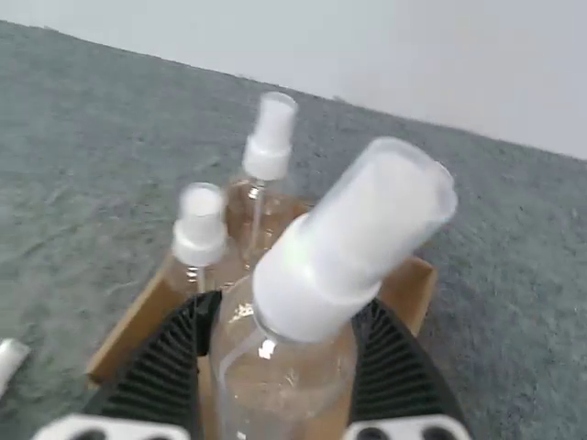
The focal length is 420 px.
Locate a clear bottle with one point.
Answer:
[303, 357]

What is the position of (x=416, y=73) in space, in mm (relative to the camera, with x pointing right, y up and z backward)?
(156, 176, -512)

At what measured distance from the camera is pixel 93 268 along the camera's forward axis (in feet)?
1.19

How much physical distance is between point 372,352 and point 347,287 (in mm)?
27

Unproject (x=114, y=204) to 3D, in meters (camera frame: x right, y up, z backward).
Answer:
(-0.172, 0.012, -0.409)

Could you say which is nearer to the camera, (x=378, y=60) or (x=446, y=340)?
(x=446, y=340)

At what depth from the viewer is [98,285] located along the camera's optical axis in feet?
1.16

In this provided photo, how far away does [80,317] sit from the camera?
33.6 cm

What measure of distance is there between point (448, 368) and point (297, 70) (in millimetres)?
396

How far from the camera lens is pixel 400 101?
0.55m

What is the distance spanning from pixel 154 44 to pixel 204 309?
0.55 meters

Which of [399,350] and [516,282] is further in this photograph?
[516,282]

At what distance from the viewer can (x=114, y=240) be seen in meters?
0.38

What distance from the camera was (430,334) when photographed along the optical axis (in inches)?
14.69

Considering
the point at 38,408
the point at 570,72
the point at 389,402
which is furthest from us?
the point at 570,72

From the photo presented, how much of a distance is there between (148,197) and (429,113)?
1.224 feet

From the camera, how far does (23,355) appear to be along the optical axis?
1.022 feet

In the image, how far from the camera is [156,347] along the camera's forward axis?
0.10 meters
